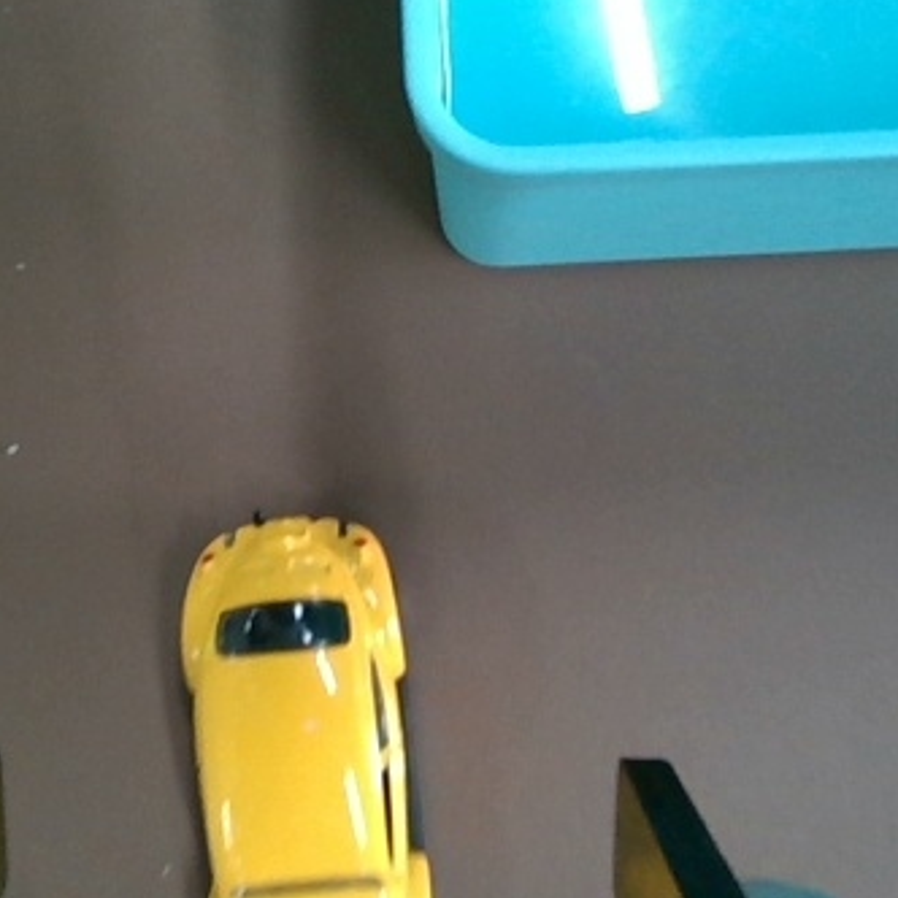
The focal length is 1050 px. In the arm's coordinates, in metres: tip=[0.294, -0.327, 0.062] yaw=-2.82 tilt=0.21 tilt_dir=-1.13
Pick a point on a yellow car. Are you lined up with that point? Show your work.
Yellow car: pixel (293, 650)
Where the gripper would land: (335, 724)
Gap right in the image ≈ -0.008 m
Gap up in the image ≈ 0.014 m
Image right, in the arm's axes = (cos(yaw), sin(yaw)) = (cos(-2.82), sin(-2.82)) = (-0.949, -0.316)
Image up, in the arm's axes = (-sin(yaw), cos(yaw)) = (0.316, -0.949)
Move = gap right · image right + gap up · image up = -0.008 · (-0.949, -0.316) + 0.014 · (0.316, -0.949) = (0.012, -0.011) m
Goal = tip + move = (0.294, -0.327) + (0.012, -0.011) = (0.306, -0.338) m
Length of the move = √(0.012² + (-0.011)²) = 0.016 m
Lined up (within 0.02 m)? 0.016 < 0.02, so yes
